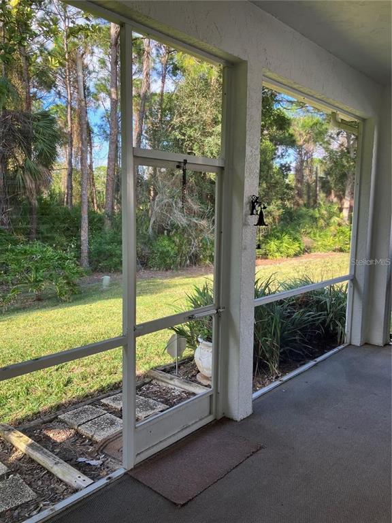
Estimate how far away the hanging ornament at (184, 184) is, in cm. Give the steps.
Opposite edges: (184, 159), (182, 209)
Real size ~ 33.4 cm
Size in pixels = sqrt((184 - 182)**2 + (209 - 159)**2) = 50 px
Focal length ~ 420 px
Distance from the camera = focal length * real size / size in pixels = 420 * 33.4 / 50 = 280.6 cm
